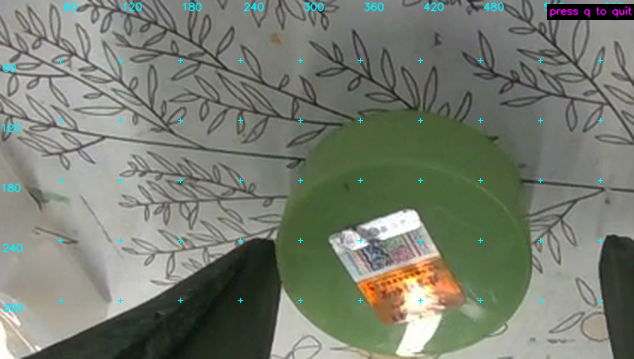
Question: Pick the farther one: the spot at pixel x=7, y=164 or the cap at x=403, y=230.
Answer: The spot at pixel x=7, y=164.

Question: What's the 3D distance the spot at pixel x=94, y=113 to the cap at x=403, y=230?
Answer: 0.07 metres.

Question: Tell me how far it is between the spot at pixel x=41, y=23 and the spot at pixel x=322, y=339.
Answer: 0.09 metres.

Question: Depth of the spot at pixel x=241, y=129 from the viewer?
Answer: 0.15 metres.

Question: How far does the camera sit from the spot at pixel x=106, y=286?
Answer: 0.18 metres.

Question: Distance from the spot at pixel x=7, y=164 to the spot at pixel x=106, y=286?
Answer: 0.04 metres.

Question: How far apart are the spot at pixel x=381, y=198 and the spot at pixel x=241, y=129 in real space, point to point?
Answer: 0.04 metres.

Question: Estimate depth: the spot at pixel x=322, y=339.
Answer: 0.18 metres.

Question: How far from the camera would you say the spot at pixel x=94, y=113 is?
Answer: 0.16 metres.

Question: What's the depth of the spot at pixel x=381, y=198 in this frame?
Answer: 0.13 metres.

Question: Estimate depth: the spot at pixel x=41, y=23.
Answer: 0.15 metres.

